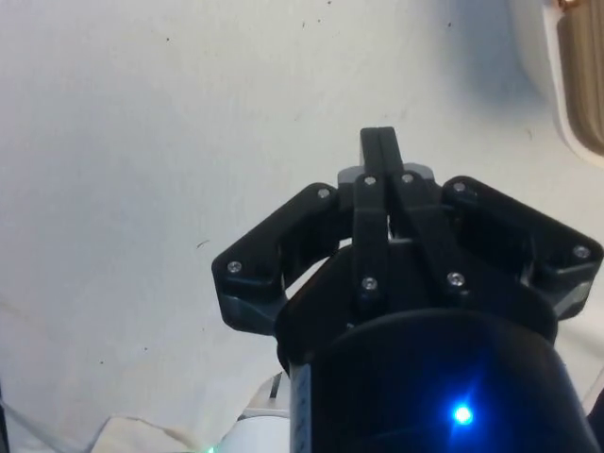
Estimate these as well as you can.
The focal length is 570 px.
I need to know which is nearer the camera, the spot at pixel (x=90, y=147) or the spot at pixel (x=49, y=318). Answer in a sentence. The spot at pixel (x=90, y=147) is nearer.
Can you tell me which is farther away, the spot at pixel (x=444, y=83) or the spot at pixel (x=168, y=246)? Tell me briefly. Looks like the spot at pixel (x=168, y=246).
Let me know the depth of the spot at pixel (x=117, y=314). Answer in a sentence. I'd say 67.1 centimeters.
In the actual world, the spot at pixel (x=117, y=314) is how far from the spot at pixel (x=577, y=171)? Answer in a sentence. I get 52.9 centimeters.
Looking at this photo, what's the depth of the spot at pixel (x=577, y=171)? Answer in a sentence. It's roughly 59.8 centimeters from the lens.
